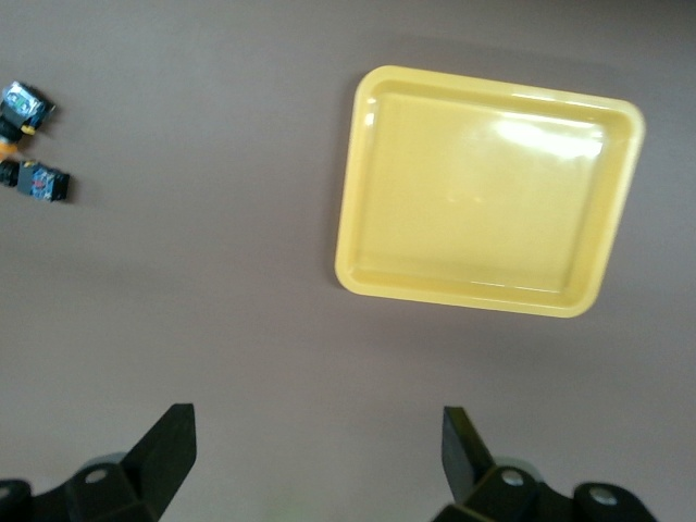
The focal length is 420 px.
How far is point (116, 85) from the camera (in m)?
0.480
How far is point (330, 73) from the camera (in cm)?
48.2
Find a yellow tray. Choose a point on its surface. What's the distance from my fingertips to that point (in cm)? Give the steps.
Where the fingertips would meet: at (323, 415), depth ≈ 16.4 cm
Yellow tray: at (488, 94), depth ≈ 46.9 cm
Ahead = object depth - fingertip depth = 46.9 - 16.4 = 30.5 cm
Right of the fingertips ≈ 16.6 cm
Down from the fingertips ≈ -24.9 cm
Distance = sqrt(ahead^2 + right^2 + down^2) = sqrt(30.5^2 + 16.6^2 + (-24.9)^2) = 42.7 cm
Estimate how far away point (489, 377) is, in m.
0.582
